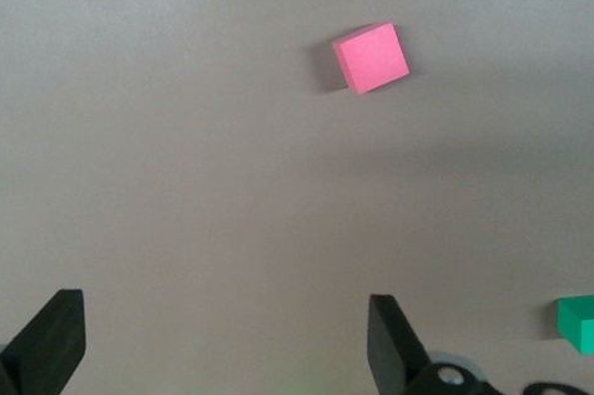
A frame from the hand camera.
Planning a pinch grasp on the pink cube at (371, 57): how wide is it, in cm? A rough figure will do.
About 6 cm.

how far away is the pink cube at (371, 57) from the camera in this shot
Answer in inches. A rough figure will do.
It's about 20 in away.

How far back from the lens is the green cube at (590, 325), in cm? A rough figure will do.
It's roughly 60 cm from the lens.

